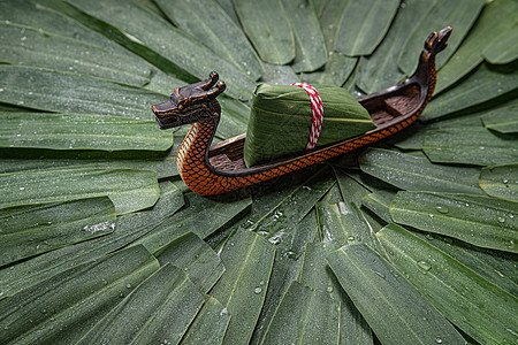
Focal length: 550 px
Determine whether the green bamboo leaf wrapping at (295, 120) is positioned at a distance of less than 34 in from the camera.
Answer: yes
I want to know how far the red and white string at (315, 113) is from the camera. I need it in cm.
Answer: 42.6 cm
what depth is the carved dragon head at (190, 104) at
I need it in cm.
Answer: 37.7 cm
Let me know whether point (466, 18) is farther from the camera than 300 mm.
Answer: yes
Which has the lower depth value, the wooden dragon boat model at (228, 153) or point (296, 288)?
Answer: point (296, 288)
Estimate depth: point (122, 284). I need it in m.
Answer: 0.365 m
